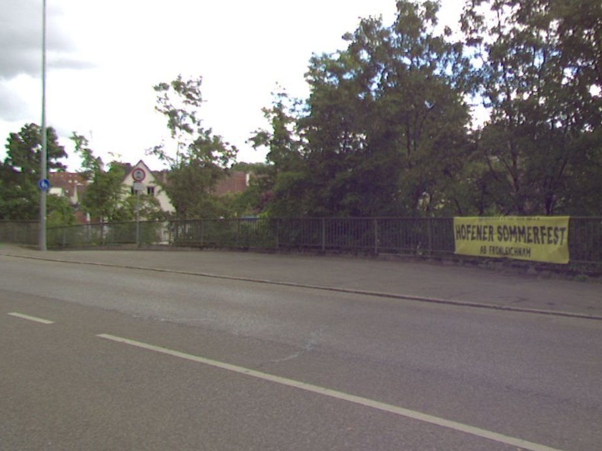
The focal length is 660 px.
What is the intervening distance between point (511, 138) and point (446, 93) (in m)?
2.78

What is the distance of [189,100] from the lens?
34.1 m

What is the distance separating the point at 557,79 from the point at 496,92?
6.10ft

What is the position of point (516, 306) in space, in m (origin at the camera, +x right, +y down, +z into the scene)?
(3.21, 1.18, 9.51)

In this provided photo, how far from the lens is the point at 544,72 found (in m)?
18.9

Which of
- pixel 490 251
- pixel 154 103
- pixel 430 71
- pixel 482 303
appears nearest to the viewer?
pixel 482 303

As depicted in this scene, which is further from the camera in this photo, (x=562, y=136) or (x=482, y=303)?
(x=562, y=136)

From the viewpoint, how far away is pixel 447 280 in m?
13.2

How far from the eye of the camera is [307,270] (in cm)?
1670

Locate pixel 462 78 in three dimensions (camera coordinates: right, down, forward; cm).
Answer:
(523, -466, 2074)

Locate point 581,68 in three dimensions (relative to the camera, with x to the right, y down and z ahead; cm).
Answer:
(750, -407, 1663)

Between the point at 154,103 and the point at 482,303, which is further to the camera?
the point at 154,103

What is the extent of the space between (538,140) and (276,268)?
9204 mm

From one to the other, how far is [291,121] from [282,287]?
11291 millimetres

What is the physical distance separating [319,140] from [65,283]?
10.1 m

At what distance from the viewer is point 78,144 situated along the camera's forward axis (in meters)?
39.4

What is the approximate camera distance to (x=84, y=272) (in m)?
18.1

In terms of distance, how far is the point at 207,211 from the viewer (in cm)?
2846

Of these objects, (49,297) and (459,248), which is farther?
(459,248)

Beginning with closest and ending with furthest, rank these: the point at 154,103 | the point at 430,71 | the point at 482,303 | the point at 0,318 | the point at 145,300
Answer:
the point at 482,303 < the point at 0,318 < the point at 145,300 < the point at 430,71 < the point at 154,103

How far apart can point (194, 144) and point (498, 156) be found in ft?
68.6

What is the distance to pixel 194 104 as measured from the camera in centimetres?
3412

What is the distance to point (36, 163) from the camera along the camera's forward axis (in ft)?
150
